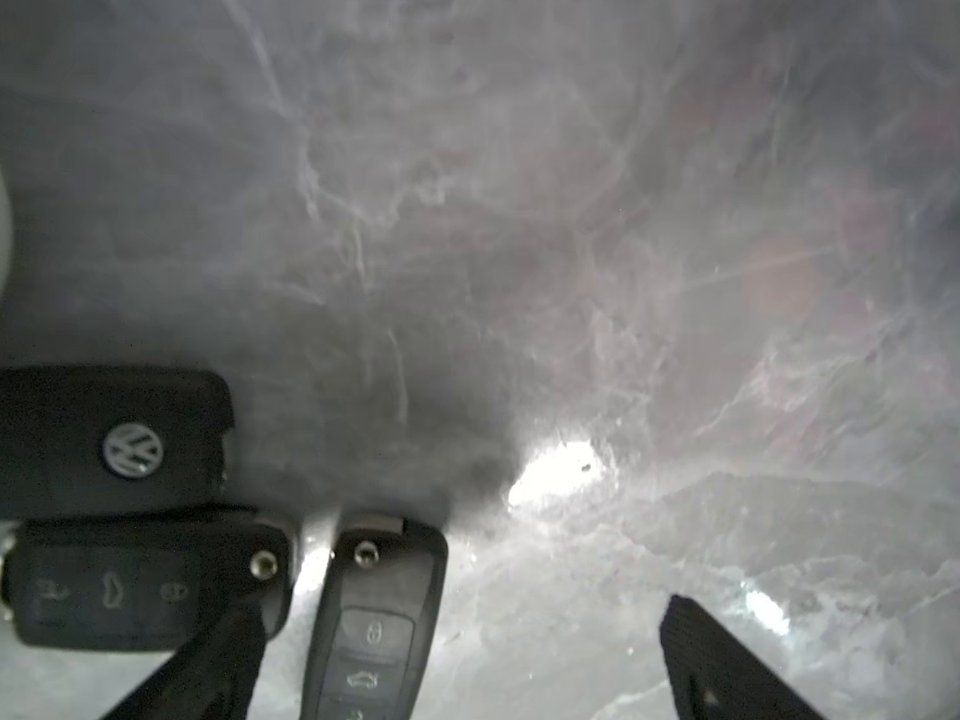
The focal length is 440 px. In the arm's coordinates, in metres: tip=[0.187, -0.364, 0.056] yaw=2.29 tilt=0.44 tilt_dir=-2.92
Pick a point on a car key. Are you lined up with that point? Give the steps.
Car key: at (390, 555)
Going straight down, the gripper lands at: (449, 551)
Offset right in the image ≈ -0.017 m
Offset up in the image ≈ 0.002 m
Image right, in the arm's axes = (cos(yaw), sin(yaw)) = (cos(2.29), sin(2.29)) = (-0.659, 0.752)
Image up, in the arm's axes = (-sin(yaw), cos(yaw)) = (-0.752, -0.659)
Move = offset right × image right + offset up × image up = -0.017 × (-0.659, 0.752) + 0.002 × (-0.752, -0.659) = (0.010, -0.014) m
Goal = tip + move = (0.187, -0.364) + (0.010, -0.014) = (0.197, -0.378) m
Length of the move = √(0.010² + (-0.014)²) = 0.017 m
Lined up (within 0.02 m)? 0.017 < 0.02, so yes
